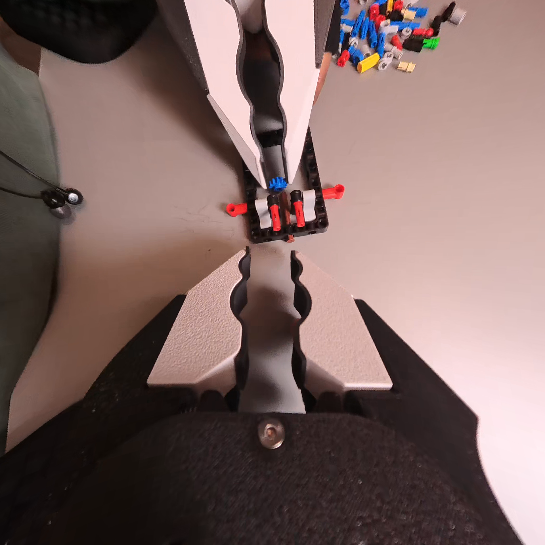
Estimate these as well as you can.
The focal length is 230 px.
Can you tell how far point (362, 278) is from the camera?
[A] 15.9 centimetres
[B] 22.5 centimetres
A

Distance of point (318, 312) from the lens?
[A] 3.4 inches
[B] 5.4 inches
A

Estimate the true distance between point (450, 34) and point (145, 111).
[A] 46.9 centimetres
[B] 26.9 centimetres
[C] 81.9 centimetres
B

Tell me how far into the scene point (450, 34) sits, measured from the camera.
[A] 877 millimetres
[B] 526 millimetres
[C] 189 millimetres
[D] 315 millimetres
C

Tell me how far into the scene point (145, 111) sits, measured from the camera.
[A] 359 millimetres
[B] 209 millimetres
B

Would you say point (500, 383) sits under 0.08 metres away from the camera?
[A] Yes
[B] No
B

